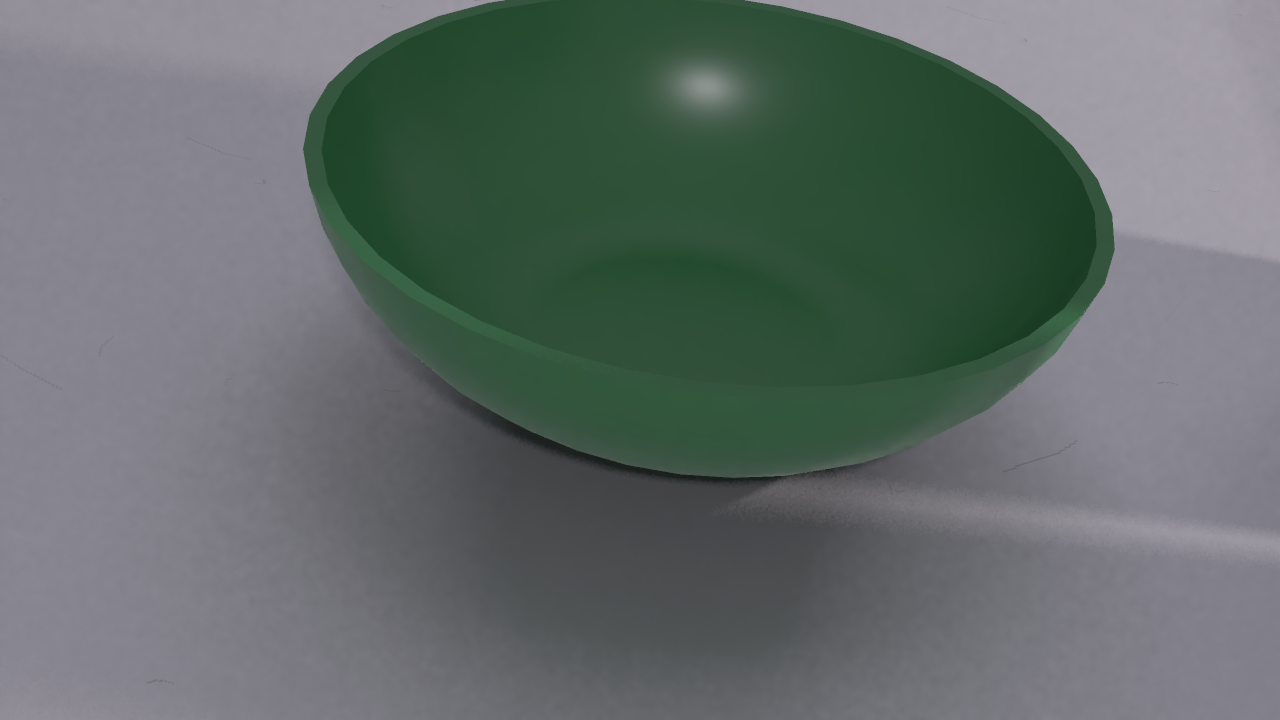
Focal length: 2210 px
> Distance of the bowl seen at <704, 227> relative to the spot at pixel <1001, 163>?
Around 0.058 meters
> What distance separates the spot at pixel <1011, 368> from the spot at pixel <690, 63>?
Around 0.121 meters
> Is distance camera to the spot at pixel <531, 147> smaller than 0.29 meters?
No
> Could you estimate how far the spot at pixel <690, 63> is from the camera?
Around 0.430 meters
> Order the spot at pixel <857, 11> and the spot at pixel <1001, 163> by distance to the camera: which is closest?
The spot at pixel <1001, 163>
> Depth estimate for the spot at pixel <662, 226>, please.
Around 0.423 meters
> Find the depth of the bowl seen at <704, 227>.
Around 0.424 meters
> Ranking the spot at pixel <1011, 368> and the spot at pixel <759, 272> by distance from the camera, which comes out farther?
The spot at pixel <759, 272>
